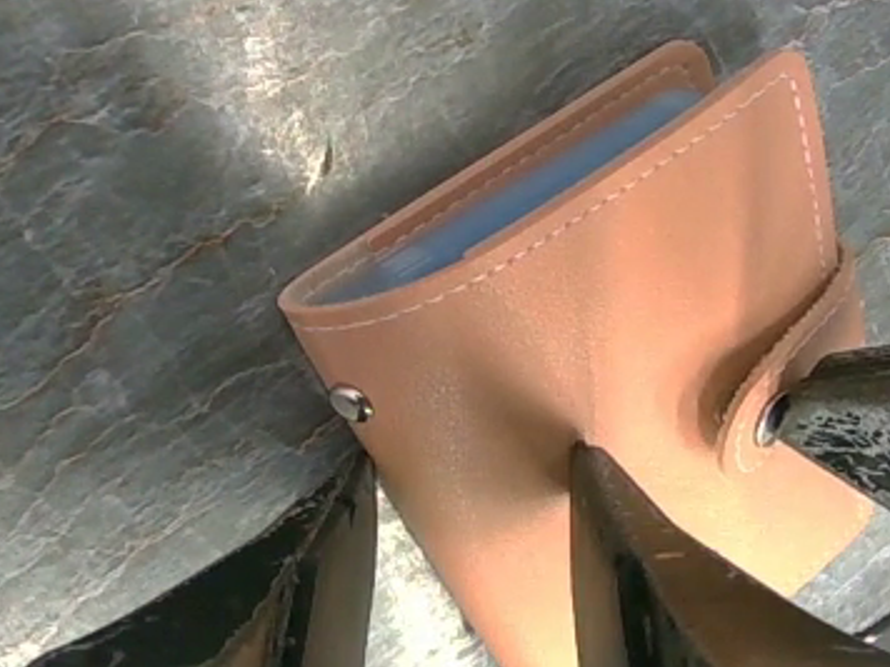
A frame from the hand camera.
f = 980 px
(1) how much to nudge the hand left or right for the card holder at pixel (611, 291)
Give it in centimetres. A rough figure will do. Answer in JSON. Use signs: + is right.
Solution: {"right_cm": 2}
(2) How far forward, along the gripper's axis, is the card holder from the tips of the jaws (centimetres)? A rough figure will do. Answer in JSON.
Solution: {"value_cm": 1}
